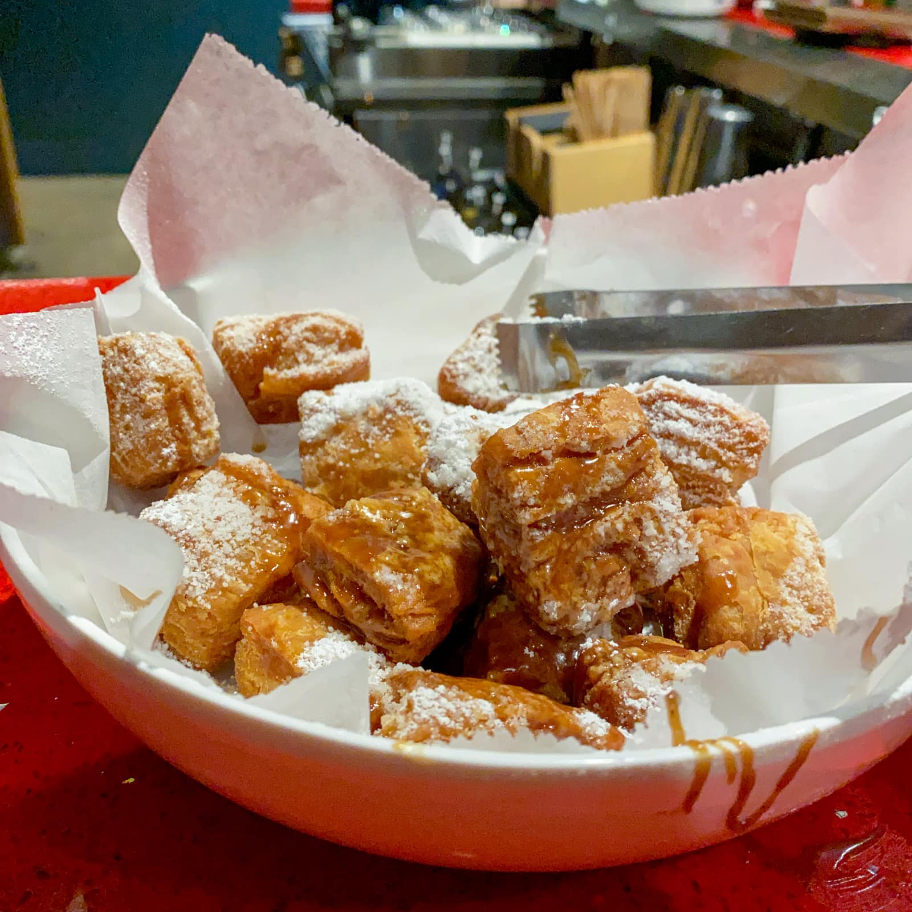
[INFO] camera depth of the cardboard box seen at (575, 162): 1213 millimeters.
